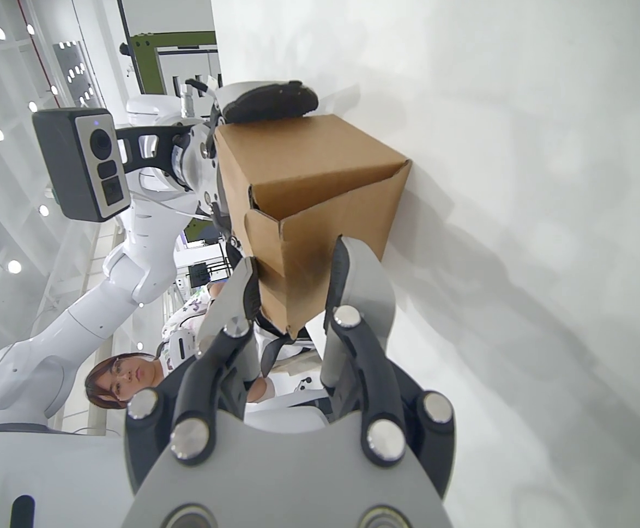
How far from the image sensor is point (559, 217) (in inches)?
3.11

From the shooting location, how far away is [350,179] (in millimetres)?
120

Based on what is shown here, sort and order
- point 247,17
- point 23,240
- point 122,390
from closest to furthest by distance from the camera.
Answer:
1. point 247,17
2. point 122,390
3. point 23,240

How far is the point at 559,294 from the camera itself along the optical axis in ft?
0.279

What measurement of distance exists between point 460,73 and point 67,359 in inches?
26.14

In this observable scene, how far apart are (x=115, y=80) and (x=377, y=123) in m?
6.238

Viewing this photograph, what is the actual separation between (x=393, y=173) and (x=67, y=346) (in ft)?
1.989

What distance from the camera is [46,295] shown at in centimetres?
366.7

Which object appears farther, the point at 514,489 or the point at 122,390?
the point at 122,390

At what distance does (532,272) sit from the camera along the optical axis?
9.1cm

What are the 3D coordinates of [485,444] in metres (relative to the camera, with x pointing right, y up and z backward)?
(0.086, -0.094, -0.133)

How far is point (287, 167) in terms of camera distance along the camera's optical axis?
11.5cm

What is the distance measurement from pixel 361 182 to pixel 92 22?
20.583ft

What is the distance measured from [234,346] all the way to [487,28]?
0.132 metres

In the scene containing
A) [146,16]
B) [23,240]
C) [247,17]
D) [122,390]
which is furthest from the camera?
[23,240]

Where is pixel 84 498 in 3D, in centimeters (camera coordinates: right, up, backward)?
(-29.4, -29.8, -27.9)

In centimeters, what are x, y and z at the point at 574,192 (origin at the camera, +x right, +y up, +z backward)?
(7.5, 2.1, -7.3)

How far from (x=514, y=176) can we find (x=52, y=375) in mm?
668

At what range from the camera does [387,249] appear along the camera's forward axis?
0.166 m

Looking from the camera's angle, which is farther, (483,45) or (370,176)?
(370,176)

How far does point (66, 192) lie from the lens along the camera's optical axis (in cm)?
14.9

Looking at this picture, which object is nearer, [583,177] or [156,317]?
[583,177]

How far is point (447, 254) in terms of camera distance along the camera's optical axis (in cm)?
12.4
